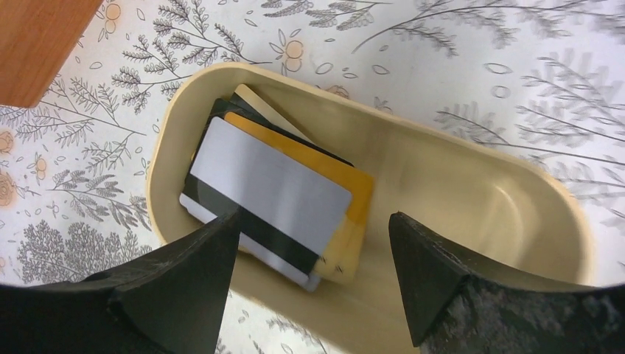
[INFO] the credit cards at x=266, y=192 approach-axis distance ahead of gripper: 1.9 centimeters.
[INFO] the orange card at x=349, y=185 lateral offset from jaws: 1.7 centimeters right.
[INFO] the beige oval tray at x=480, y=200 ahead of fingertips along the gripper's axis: 0.9 centimeters.
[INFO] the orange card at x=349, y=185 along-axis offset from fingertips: 1.3 centimeters.
